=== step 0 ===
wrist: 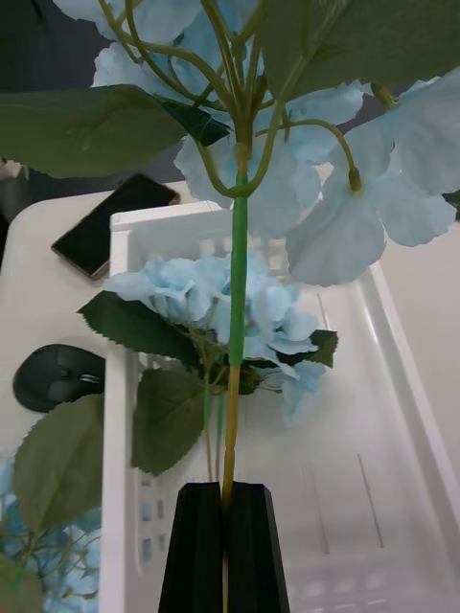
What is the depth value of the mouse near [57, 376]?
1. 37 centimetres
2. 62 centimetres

1

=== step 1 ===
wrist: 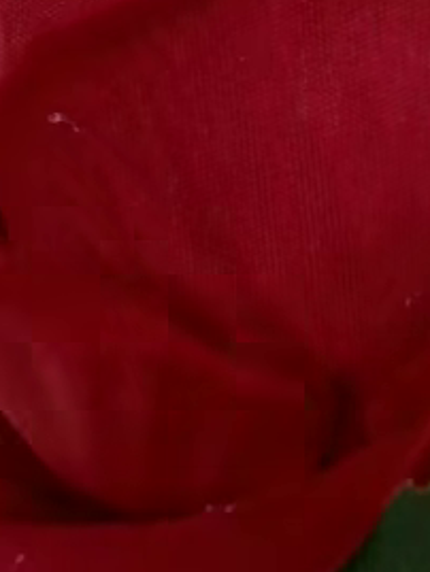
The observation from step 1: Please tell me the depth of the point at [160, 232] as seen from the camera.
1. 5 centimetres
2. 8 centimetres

2

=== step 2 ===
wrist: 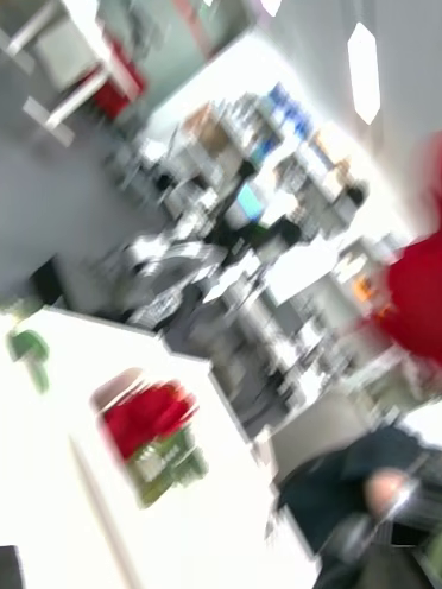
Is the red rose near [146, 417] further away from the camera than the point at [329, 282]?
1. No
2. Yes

1

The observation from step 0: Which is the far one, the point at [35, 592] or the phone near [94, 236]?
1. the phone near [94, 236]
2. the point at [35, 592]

1

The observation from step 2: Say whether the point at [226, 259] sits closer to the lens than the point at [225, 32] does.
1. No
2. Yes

2

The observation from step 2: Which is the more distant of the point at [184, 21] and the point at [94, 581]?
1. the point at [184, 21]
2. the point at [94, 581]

1

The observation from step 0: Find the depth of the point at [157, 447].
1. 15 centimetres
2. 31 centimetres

2

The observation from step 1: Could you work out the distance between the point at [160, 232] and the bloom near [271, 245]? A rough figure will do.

1 centimetre

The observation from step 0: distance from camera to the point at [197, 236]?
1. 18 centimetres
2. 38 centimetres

2

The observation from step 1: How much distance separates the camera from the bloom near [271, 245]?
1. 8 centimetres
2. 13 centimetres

1

